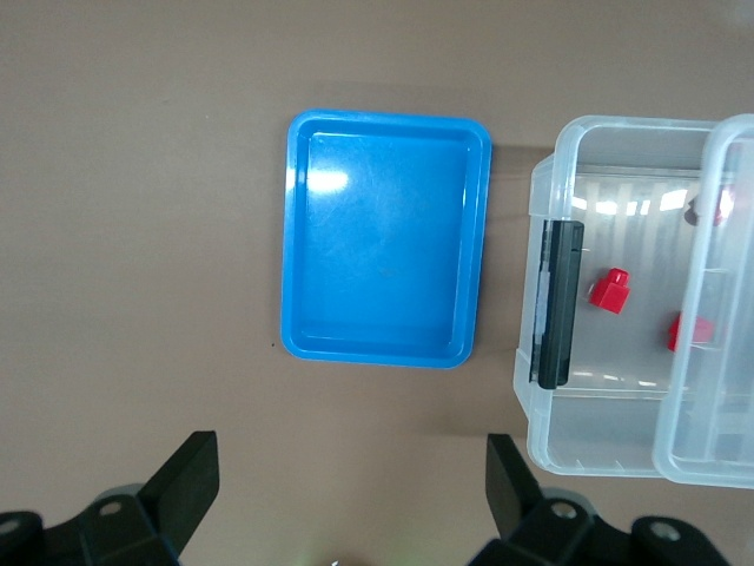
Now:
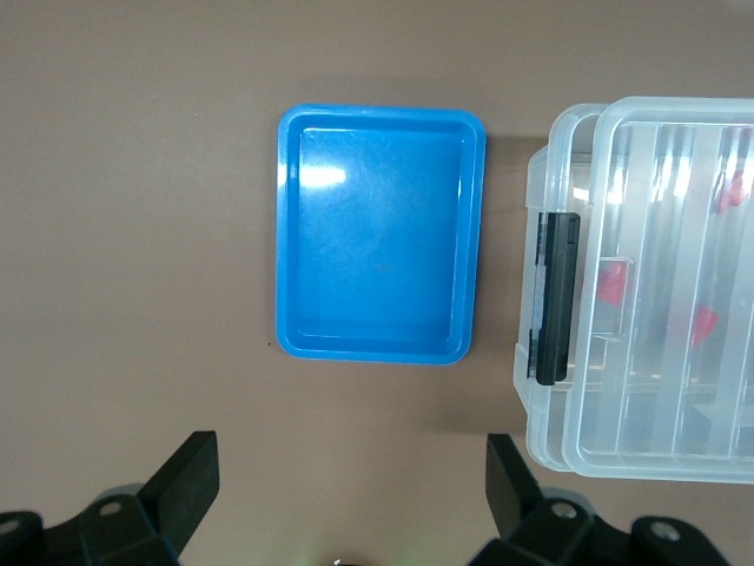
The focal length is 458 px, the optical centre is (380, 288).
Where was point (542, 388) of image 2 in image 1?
[544, 392]
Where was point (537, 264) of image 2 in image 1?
[541, 271]
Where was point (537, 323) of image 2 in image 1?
[540, 328]
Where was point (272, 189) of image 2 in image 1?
[281, 192]
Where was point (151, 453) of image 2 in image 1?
[152, 452]
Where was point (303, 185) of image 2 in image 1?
[310, 189]
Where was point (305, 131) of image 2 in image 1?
[314, 135]
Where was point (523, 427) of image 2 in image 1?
[524, 430]
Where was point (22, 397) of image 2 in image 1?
[24, 394]
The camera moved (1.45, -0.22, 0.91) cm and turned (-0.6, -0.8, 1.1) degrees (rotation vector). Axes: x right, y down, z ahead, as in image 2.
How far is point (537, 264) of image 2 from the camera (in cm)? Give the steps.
Match in image 1: (541, 271)
Lens distortion: small
Without the rotation = (541, 271) rotated by (0.6, 0.8, -1.1) degrees = (548, 263)
Shift in x = 548 − 537 = 11 px
Pixels from centre = 548 − 380 = 168 px
Depth = (focal length × move right − pixels from centre × move ahead) ÷ shift = (458 × 1.45 − 168 × 0.91) ÷ 11 = (664.1 − 152.88) ÷ 11 = 511.22 ÷ 11 = 46.5 cm
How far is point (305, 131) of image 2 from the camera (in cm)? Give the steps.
Match in image 1: (314, 135)
Lens distortion: small
Without the rotation = (314, 135) rotated by (0.6, 0.8, -1.1) degrees = (317, 131)
Shift in x = 317 − 305 = 12 px
Pixels from centre = 317 − 380 = -63 px
Depth = (focal length × move right − pixels from centre × move ahead) ÷ shift = (458 × 1.45 − (-63) × 0.91) ÷ 12 = (664.1 − (-57.33)) ÷ 12 = 721.43 ÷ 12 = 60.1 cm
